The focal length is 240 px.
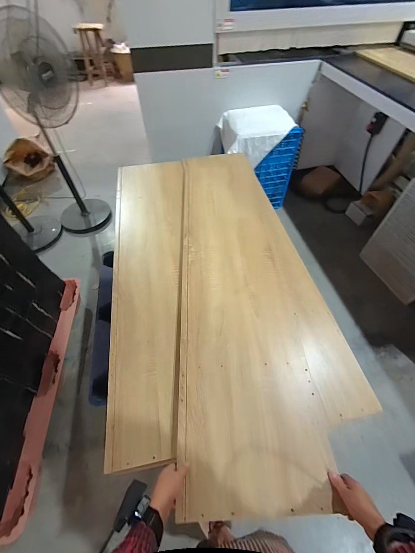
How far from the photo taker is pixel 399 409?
1.141 m

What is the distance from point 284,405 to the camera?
2.091 ft

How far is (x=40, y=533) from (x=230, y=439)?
97.3 centimetres

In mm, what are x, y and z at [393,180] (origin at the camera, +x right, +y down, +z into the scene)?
(1423, -729, 1861)

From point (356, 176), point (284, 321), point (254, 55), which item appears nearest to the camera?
point (284, 321)

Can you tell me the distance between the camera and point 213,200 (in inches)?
44.70

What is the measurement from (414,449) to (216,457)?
106.7cm

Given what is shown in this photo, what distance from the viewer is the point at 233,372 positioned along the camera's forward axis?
684 mm

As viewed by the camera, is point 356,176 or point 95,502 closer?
point 95,502

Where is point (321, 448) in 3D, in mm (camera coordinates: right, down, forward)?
(270, 406, 576)

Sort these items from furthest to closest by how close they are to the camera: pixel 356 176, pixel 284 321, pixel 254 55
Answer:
pixel 356 176
pixel 254 55
pixel 284 321

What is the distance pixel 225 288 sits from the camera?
863 millimetres

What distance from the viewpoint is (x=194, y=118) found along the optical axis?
1.731m

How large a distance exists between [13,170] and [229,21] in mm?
2052

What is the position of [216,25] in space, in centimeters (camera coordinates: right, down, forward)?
(5.1, -144.6, 140.3)

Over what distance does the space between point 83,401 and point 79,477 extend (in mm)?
298

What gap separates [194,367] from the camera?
69.2 cm

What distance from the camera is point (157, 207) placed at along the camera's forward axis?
115.7 centimetres

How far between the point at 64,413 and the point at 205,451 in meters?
0.932

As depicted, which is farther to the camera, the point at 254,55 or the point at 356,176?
the point at 356,176

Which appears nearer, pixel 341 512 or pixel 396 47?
pixel 341 512

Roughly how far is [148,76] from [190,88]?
0.272 metres

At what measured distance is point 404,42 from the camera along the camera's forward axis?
1.554 metres
